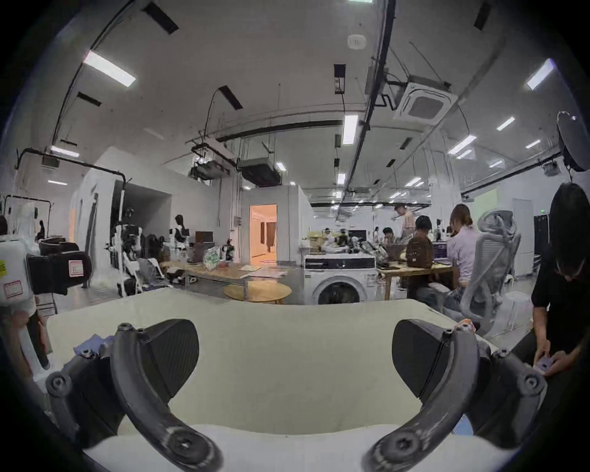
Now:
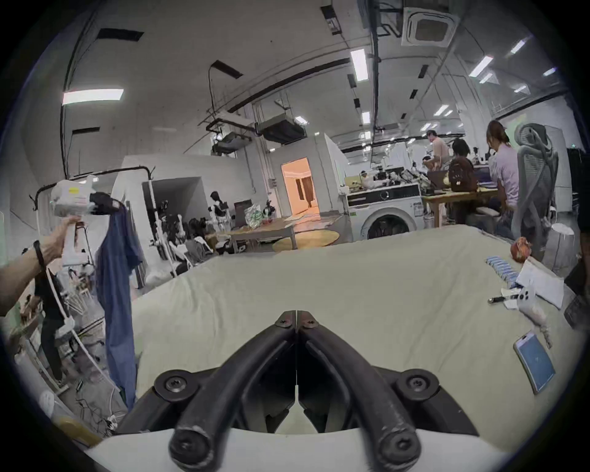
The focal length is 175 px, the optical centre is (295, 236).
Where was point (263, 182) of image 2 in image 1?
[229, 218]
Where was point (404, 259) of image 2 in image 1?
[349, 331]
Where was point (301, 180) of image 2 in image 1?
[266, 224]
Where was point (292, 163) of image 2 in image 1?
[261, 206]
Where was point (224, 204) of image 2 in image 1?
[185, 231]
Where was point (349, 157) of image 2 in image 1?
[317, 211]
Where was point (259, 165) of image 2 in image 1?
[230, 200]
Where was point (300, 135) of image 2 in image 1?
[276, 181]
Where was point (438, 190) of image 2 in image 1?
[393, 262]
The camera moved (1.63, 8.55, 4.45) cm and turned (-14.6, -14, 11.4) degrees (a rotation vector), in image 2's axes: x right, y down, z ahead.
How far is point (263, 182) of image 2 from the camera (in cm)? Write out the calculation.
In image 1: (229, 218)
Lens distortion: small
Corrected for the turn = (229, 218) rotated by (14.6, 14, -11.4) degrees = (266, 183)
Shift in x = 266 − 263 = 3 px, too small to triangulate
Depth by eye ≈ 612.3 cm
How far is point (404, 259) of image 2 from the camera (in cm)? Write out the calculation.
In image 1: (349, 331)
Lens distortion: too large to triangulate
Depth by eye ≈ 63.0 cm
